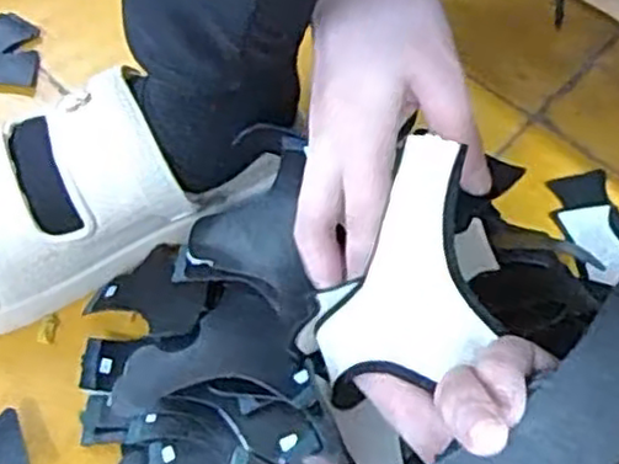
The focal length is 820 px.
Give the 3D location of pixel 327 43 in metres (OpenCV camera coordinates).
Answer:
(0.007, -0.080, 0.345)

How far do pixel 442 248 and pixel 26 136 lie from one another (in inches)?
10.58

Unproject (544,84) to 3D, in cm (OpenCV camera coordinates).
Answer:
(15.5, -10.0, 56.5)

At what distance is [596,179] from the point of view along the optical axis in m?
0.528

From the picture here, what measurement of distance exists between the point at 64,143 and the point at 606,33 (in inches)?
15.46

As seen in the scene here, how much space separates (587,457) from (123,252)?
0.938ft

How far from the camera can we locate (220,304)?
16.12 inches

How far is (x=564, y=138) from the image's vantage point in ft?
1.793

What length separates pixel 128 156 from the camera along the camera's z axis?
41.3cm

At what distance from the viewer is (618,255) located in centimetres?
49.0

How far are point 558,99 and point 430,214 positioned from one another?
32.9 cm

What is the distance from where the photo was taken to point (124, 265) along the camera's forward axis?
1.531 feet

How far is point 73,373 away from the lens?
44.3cm

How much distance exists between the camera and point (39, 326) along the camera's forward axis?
45.4cm

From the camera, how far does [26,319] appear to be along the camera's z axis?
450 mm

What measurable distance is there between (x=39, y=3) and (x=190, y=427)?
0.354 metres

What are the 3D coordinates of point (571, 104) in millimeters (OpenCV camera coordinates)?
(171, -86, 560)
